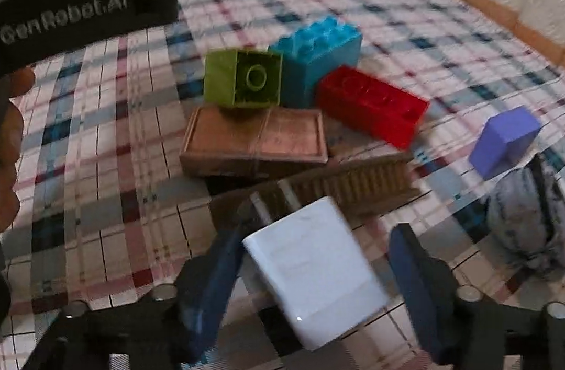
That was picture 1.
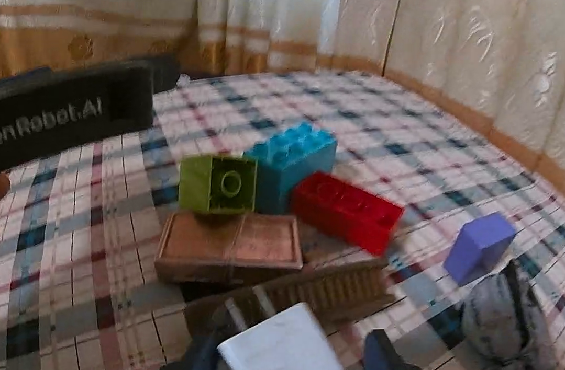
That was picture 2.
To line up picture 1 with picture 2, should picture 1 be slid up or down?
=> down
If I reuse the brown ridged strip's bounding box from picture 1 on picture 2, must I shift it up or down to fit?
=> down
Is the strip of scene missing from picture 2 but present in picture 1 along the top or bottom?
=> bottom
